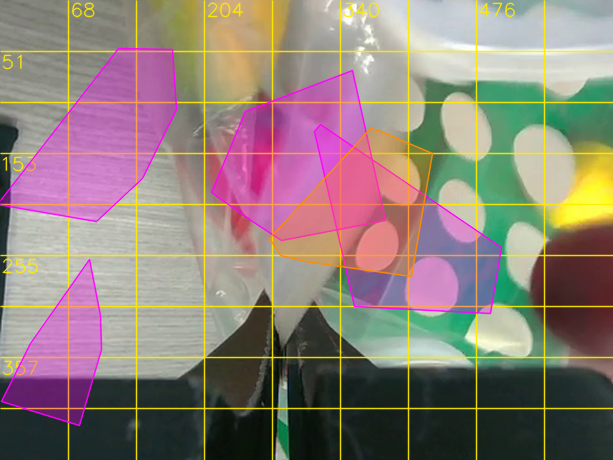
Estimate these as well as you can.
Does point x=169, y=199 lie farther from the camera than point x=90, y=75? Yes
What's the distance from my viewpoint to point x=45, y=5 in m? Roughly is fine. I'd say 0.22 m.
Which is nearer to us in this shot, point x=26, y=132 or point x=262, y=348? Point x=262, y=348 is in front.
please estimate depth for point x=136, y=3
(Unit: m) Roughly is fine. It's about 0.24 m away.
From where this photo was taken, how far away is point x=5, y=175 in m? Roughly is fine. About 0.23 m from the camera.
